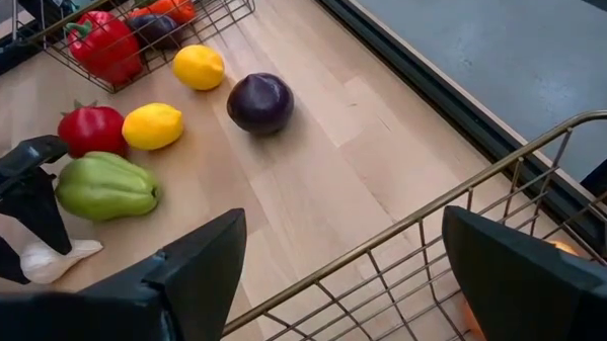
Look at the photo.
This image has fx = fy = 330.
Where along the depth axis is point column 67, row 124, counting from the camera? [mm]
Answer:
370 millimetres.
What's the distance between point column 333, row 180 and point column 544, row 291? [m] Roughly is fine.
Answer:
0.26 metres.
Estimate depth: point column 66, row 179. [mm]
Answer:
338 millimetres.
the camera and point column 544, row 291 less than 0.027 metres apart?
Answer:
No.
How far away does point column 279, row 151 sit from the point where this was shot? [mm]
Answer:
354 millimetres.
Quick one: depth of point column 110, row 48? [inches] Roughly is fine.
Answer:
17 inches.
